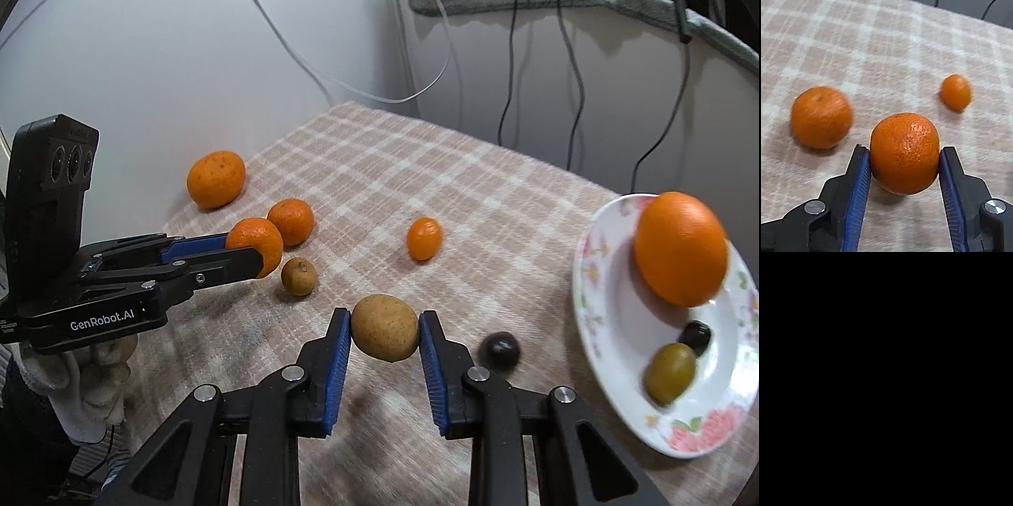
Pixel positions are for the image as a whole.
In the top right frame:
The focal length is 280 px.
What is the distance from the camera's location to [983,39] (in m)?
0.29

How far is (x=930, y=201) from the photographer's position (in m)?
0.17

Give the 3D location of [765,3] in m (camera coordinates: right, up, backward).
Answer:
(-0.126, 0.119, -0.240)

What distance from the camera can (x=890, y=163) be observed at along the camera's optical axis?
11.3cm

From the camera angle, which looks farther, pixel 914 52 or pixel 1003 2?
pixel 1003 2

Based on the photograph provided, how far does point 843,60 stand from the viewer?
0.731ft

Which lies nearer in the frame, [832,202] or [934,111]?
[832,202]

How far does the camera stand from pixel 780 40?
217 millimetres

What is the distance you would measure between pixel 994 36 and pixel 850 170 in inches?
10.76

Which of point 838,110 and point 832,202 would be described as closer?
point 832,202

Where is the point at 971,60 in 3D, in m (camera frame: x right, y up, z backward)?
(0.085, 0.065, -0.264)

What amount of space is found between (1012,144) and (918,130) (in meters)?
0.13

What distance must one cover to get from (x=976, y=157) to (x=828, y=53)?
0.477ft

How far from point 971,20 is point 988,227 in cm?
29.6

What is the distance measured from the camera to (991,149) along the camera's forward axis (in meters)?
0.20

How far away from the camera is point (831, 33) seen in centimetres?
23.7

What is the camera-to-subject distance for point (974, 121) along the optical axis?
0.22m
